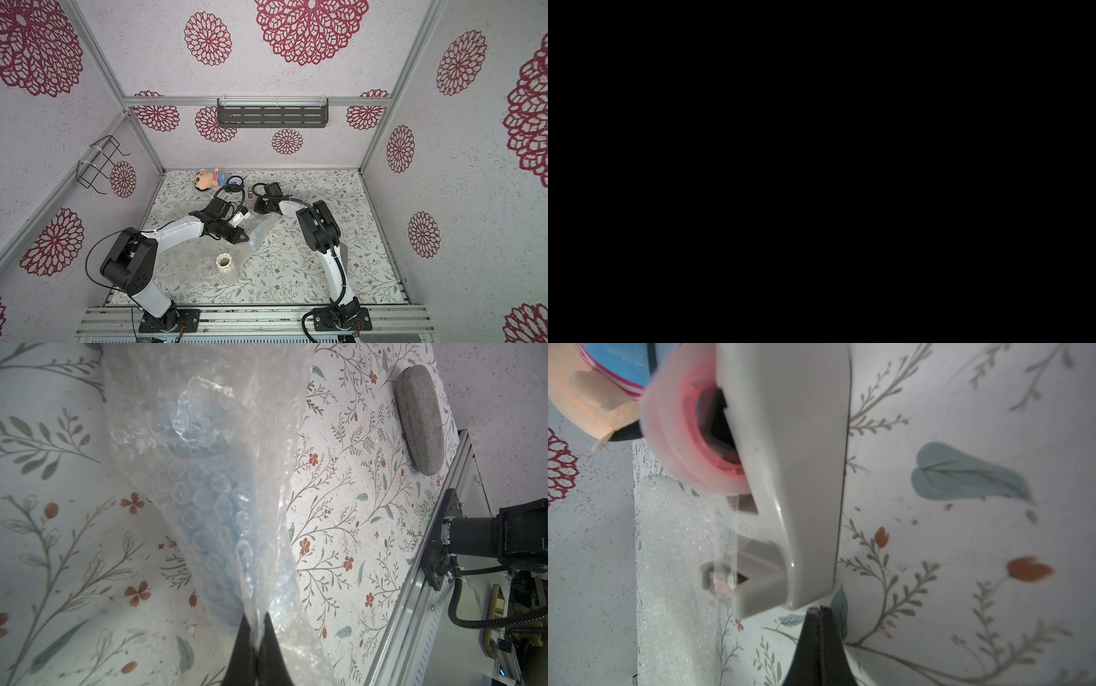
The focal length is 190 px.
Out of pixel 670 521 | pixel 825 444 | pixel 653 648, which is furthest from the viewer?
pixel 653 648

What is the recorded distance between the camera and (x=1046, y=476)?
51 mm

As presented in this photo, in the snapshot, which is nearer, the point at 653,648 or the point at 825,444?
the point at 825,444

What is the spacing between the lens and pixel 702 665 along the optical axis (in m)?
0.203

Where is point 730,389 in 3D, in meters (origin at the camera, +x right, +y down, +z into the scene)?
(-0.027, -0.034, 0.057)

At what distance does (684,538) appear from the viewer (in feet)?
0.742

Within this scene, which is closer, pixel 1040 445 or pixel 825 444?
pixel 1040 445

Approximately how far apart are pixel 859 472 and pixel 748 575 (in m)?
0.061

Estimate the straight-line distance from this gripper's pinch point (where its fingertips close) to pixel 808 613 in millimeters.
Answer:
13

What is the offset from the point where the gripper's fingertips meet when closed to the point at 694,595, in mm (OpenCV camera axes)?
(-140, 37, 117)

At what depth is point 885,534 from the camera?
0.258ft

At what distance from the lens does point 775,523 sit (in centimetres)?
7.1

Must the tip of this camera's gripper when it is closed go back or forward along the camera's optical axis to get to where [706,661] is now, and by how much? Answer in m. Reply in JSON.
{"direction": "forward", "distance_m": 0.101}

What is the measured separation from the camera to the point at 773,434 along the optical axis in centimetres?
6.1

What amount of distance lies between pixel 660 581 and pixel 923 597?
37.8 centimetres

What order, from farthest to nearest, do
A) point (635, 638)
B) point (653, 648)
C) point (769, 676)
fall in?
point (635, 638) > point (653, 648) > point (769, 676)

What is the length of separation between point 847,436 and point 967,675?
3.67 inches

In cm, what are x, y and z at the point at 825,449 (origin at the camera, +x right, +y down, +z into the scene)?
(0.2, -2.3, 7.8)

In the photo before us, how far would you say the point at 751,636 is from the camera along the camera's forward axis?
5.65 inches

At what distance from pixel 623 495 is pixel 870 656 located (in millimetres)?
619

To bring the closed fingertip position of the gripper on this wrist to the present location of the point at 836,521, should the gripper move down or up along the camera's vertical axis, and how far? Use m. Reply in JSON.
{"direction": "up", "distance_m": 0.046}

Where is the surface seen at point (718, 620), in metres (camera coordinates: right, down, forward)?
(-0.095, 0.095, 0.178)

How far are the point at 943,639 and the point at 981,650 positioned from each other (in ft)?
0.035

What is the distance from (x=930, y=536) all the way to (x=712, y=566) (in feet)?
0.297

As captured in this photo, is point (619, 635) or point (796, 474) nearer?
point (796, 474)

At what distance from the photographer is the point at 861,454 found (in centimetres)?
8.4

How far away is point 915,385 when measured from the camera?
0.070m
